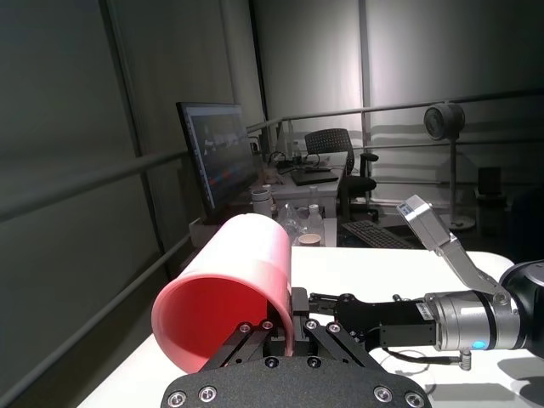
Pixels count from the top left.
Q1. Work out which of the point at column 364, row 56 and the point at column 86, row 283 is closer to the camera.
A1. point at column 86, row 283

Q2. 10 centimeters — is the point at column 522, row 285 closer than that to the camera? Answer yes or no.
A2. no

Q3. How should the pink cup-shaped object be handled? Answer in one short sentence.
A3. Use a gentle but firm grip so its wall isn't crushed and it doesn't slip.

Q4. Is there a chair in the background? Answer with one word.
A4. Yes

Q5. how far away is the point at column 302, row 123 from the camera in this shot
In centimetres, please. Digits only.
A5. 328

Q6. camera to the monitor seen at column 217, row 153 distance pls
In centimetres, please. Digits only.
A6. 121

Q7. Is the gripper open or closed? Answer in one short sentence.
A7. The gripper looks closed, with its fingers pinching the wall of the pink cup.

